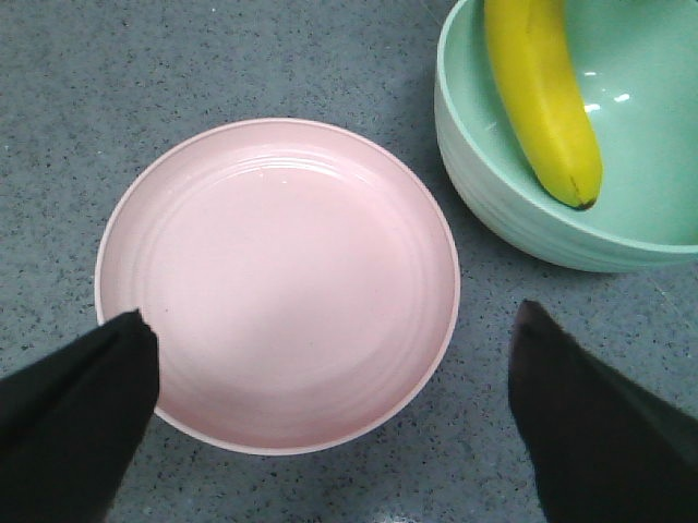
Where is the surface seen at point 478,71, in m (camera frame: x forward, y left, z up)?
(0.348, -0.083, 0.107)

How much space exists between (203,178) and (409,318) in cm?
15.1

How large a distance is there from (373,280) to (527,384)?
0.220 m

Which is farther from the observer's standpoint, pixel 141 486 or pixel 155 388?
pixel 141 486

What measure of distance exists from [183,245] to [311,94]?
0.478ft

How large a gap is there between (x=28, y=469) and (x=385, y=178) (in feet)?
0.940

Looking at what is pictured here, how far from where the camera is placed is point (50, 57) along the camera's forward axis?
0.371m

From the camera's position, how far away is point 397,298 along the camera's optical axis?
1.033ft

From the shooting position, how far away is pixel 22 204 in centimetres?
32.0

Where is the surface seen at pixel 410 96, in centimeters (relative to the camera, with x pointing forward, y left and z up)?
(39.3, -4.4, 10.3)

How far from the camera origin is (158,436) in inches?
10.68

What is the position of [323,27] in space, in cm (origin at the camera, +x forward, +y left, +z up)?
(41.4, 2.1, 16.2)

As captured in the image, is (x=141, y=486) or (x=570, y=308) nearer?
(x=141, y=486)

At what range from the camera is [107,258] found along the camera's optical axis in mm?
285

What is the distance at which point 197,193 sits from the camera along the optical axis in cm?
32.5

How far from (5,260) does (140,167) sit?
0.092 metres

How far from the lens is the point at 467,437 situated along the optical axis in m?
0.290

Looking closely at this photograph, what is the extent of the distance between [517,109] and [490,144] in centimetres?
4.3

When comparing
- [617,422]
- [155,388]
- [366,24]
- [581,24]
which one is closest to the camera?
[617,422]

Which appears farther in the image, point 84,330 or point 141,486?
point 84,330

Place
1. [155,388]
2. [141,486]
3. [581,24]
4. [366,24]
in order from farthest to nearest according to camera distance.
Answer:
1. [366,24]
2. [581,24]
3. [141,486]
4. [155,388]

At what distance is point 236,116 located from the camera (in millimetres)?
367

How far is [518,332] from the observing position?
106 millimetres
